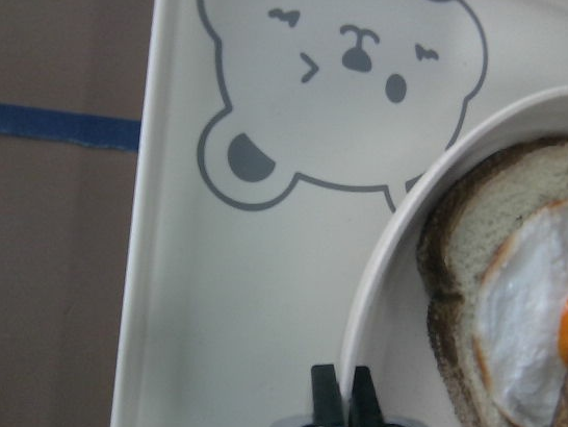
<question>Compute the norm of the vector from the surface at (119, 292) to the surface at (475, 400). Answer in inches. Use a full sentence.</question>
<answer>The distance of the surface at (119, 292) from the surface at (475, 400) is about 5.1 inches.</answer>
<question>Compute the depth of the surface at (298, 265) in camera coordinates. Answer in inches. Use a full sentence.</question>
<answer>The camera sees the surface at (298, 265) at a depth of 7.0 inches.</answer>
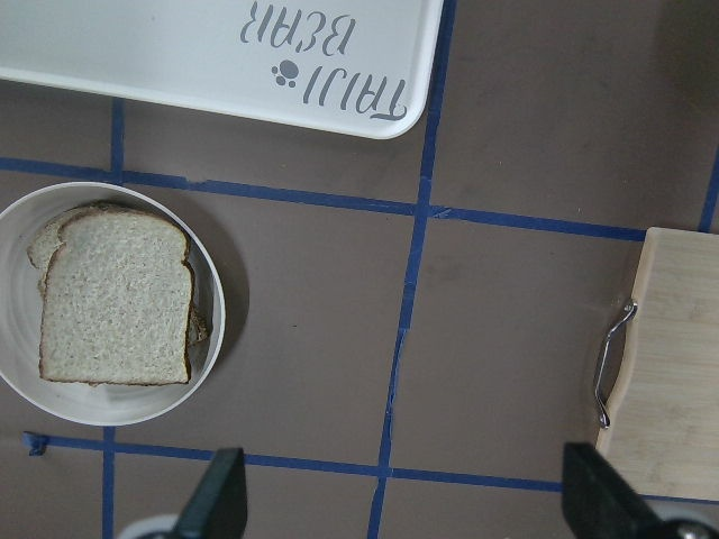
<question>Compute the norm of the vector from the surface at (181, 82) to the surface at (120, 493). Answer in inches. Use a full sentence.</question>
<answer>The distance of the surface at (181, 82) from the surface at (120, 493) is about 14.4 inches.</answer>
<question>Compute the depth of the surface at (120, 493) in camera coordinates. Answer in inches. Use a full sentence.</question>
<answer>The camera sees the surface at (120, 493) at a depth of 18.6 inches.</answer>
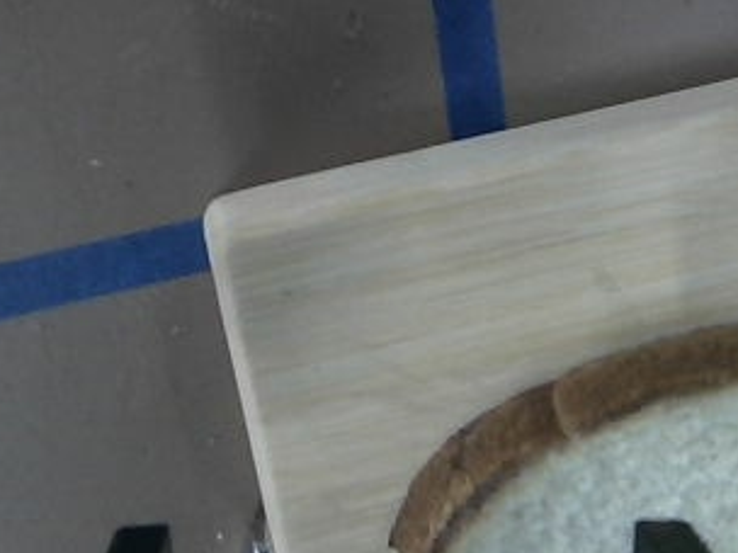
<question>Compute the norm of the vector from the surface at (426, 457) to the surface at (234, 449). Answer in inches. Use a full sentence.</question>
<answer>The distance of the surface at (426, 457) from the surface at (234, 449) is about 1.4 inches.</answer>
<question>Compute the depth of the surface at (81, 294) in camera coordinates. Answer in inches. Use a full sentence.</question>
<answer>The camera sees the surface at (81, 294) at a depth of 7.4 inches.</answer>
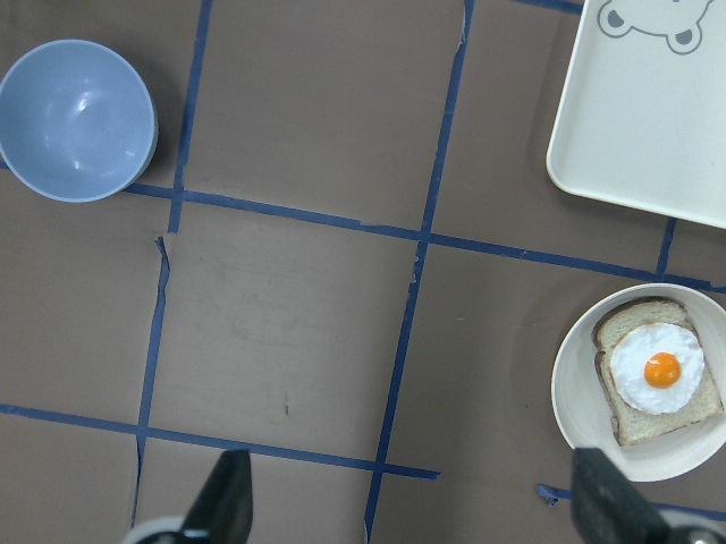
<question>Compute the norm of the vector from the surface at (207, 323) to the surface at (462, 137). Answer in inches. Use a full sentence.</question>
<answer>The distance of the surface at (207, 323) from the surface at (462, 137) is about 12.5 inches.</answer>
<question>Compute the depth of the surface at (207, 323) in camera coordinates. Answer in inches. Use a full sentence.</question>
<answer>The camera sees the surface at (207, 323) at a depth of 21.2 inches.</answer>
